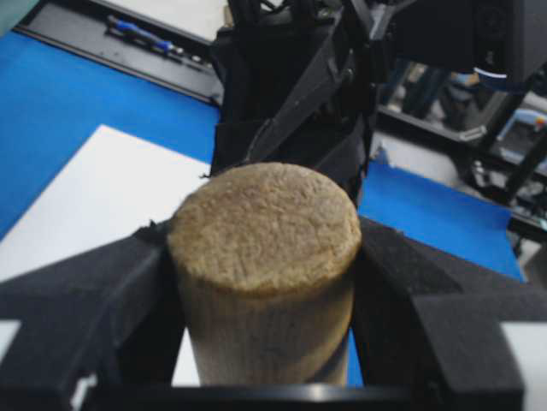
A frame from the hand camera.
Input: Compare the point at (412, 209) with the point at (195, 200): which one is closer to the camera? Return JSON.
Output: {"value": "point at (195, 200)"}
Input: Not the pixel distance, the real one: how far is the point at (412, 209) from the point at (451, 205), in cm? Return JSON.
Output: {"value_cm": 7}
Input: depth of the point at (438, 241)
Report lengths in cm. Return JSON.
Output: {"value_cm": 63}
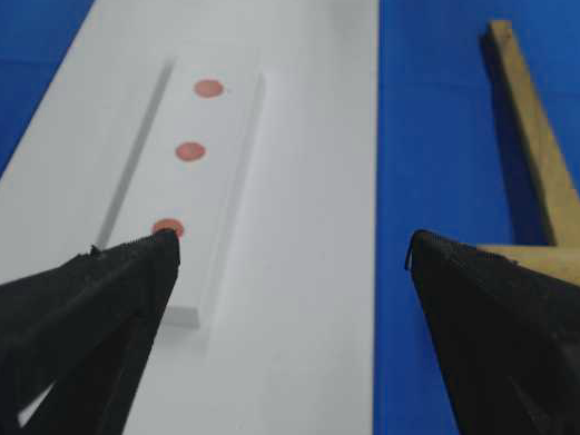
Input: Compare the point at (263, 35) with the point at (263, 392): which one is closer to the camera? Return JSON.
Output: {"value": "point at (263, 392)"}
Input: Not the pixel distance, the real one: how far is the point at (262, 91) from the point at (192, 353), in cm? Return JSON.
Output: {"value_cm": 21}
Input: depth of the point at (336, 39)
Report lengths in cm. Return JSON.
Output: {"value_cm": 52}
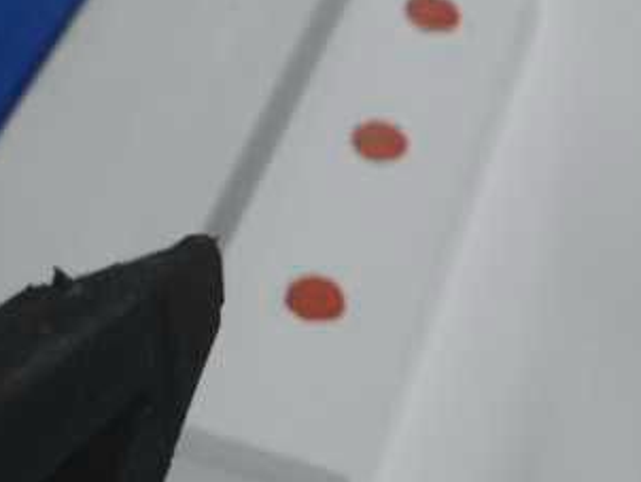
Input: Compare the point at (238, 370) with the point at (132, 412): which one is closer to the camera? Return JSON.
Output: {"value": "point at (132, 412)"}
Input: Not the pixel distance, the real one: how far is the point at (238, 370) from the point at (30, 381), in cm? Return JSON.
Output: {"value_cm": 24}
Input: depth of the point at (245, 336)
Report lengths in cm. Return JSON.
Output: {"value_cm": 36}
